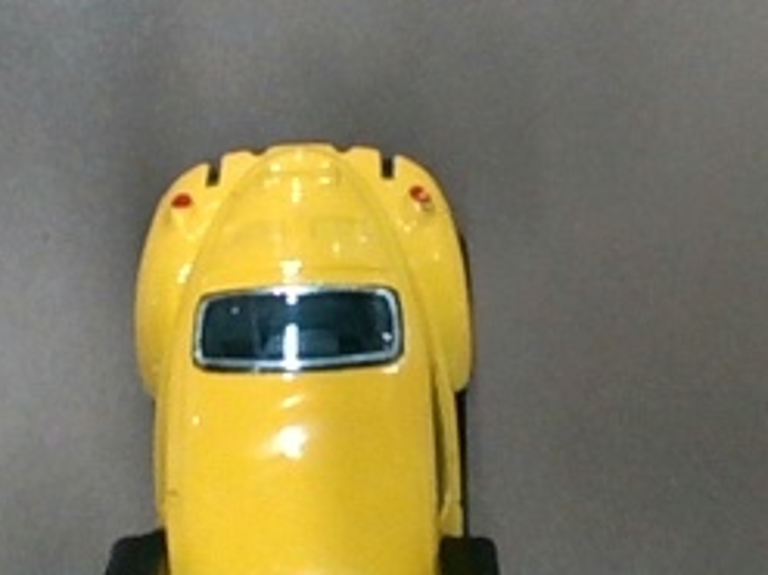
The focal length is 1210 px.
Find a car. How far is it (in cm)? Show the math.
Position in the image: (306, 480)
Edges: (157, 503), (461, 503)
Apparent span = 461 - 157 = 304 px
Physical span ≈ 4.1 cm
Depth = focal length · physical span / apparent span = 1210 · 4.1 / 304 = 16.3 cm
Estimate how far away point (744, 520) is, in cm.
19.6
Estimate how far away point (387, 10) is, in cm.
17.8
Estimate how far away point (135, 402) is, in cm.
18.2
